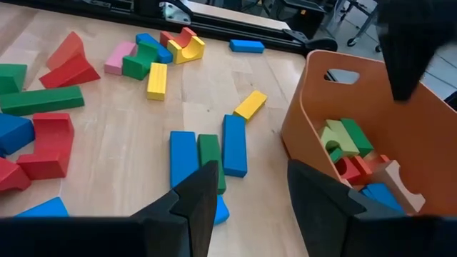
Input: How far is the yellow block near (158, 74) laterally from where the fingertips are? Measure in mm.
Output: left: 116 mm
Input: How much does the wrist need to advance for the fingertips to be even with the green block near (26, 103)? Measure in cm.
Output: around 14.2 cm
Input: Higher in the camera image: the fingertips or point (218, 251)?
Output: the fingertips
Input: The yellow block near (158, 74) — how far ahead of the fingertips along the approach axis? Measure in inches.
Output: around 9.7 in
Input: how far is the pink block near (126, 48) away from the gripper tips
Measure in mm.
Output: around 335 mm
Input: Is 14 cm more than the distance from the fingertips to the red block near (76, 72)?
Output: no
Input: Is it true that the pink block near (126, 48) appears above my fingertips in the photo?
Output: yes
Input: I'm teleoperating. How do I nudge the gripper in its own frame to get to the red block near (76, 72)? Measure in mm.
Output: left: 209 mm; up: 21 mm; forward: 207 mm
